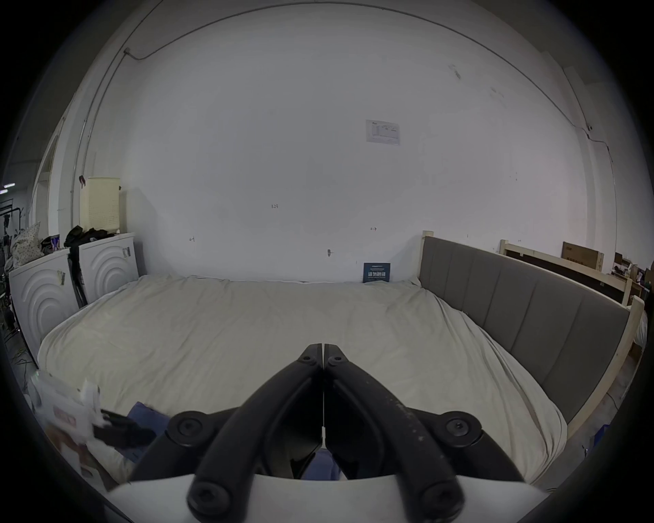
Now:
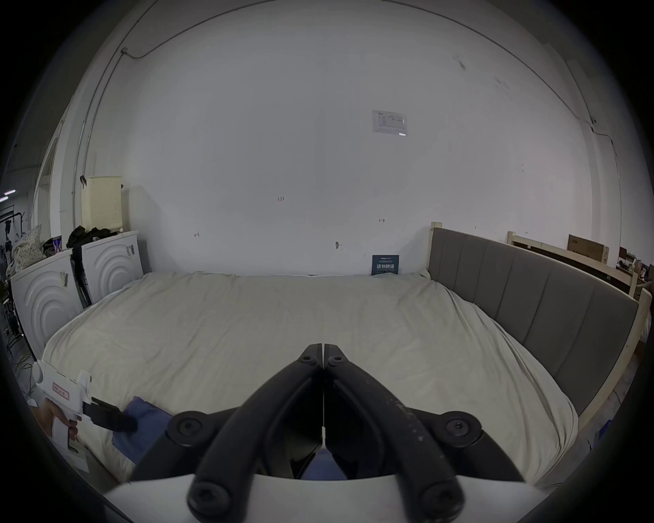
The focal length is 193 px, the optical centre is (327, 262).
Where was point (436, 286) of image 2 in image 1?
[426, 294]
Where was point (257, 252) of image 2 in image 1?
[251, 258]
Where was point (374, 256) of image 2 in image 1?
[366, 264]
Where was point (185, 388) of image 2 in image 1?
[177, 388]
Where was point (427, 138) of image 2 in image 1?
[420, 147]
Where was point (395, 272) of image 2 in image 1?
[387, 280]
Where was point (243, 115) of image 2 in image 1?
[240, 122]
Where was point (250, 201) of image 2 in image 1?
[245, 207]
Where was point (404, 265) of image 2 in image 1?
[395, 273]
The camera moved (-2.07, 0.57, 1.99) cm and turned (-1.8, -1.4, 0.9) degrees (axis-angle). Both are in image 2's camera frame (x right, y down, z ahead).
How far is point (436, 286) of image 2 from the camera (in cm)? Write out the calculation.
In image 1: (426, 294)
Lens distortion: too large to triangulate
Estimated depth: about 88.4 cm
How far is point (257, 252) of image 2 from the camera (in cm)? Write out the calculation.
In image 1: (251, 258)
Lens distortion: small
Corrected for the turn = (251, 258) rotated by (1.8, 1.4, -0.9) degrees = (256, 253)
Parallax in x = 256 - 257 = -1 px, too small to triangulate
Estimated depth: about 119.6 cm
